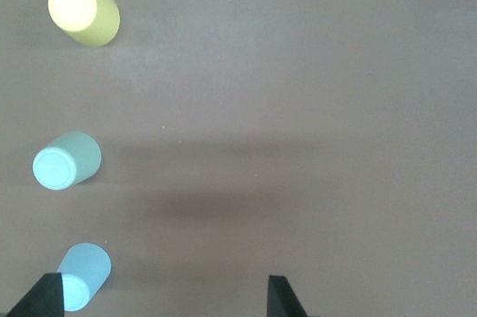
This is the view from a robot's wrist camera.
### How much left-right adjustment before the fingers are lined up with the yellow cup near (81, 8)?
Left 11.3 centimeters.

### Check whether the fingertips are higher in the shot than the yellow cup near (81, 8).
No.

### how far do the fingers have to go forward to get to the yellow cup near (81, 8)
Roughly 25.3 centimeters.

